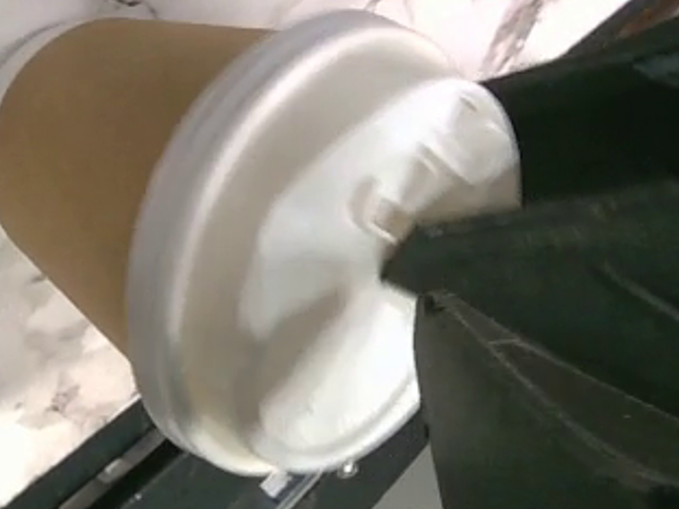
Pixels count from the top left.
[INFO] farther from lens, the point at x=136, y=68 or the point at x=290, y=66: the point at x=136, y=68
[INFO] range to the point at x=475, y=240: 16 centimeters
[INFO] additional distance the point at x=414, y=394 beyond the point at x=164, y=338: 5 centimeters
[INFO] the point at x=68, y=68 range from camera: 18 centimeters
